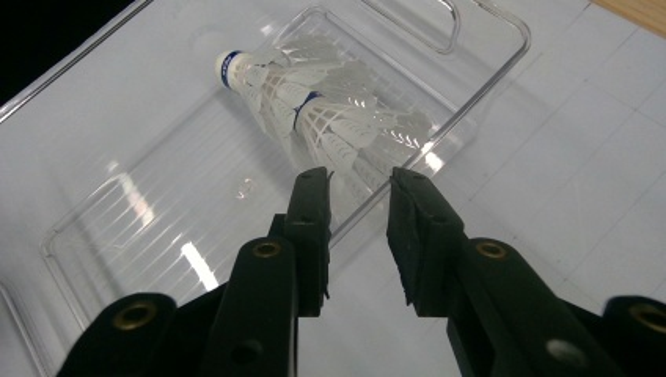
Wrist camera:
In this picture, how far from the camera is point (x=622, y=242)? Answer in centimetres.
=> The camera is 17.3cm from point (x=622, y=242).
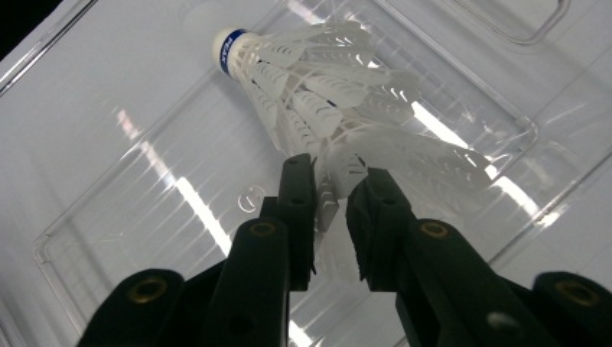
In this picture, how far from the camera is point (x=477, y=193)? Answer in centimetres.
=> The camera is 14.8cm from point (x=477, y=193).
